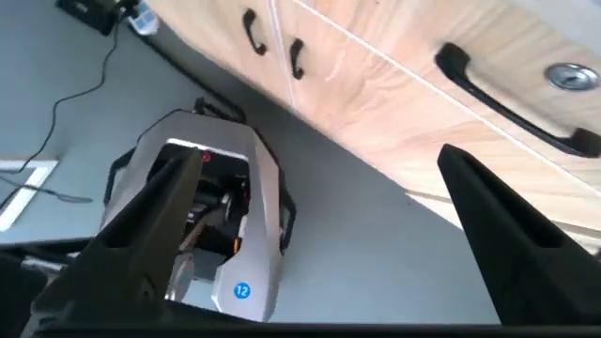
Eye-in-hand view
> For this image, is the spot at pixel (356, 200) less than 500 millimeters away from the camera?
Nope
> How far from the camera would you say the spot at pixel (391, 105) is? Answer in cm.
38.8 centimeters
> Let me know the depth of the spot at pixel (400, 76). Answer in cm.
29.7 centimeters
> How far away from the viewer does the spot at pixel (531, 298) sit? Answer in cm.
7.2 centimeters
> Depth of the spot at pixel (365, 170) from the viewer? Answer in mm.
1084 millimeters
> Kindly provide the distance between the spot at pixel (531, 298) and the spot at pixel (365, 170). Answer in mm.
1027 millimeters
